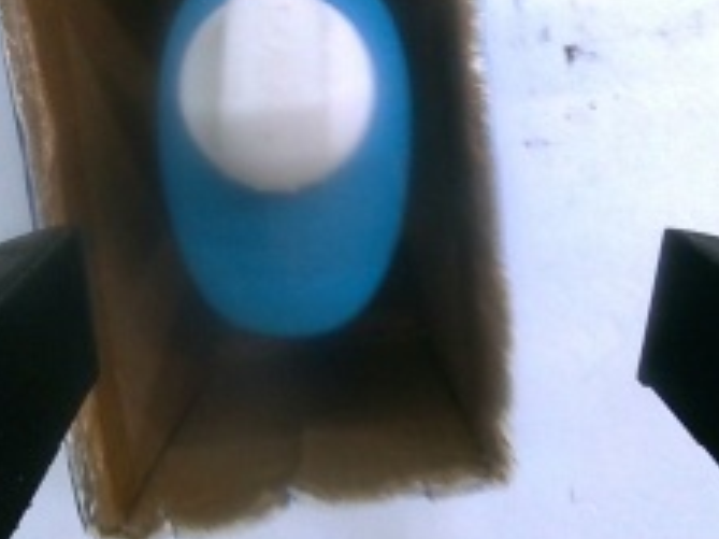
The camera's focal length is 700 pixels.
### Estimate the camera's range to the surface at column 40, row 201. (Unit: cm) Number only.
14.6

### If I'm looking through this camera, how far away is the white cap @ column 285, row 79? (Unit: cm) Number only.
11.0

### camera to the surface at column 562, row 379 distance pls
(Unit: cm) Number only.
32.0

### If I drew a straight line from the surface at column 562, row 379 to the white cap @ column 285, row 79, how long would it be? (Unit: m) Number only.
0.246

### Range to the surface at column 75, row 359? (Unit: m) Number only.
0.092

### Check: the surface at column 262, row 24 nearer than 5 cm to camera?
no

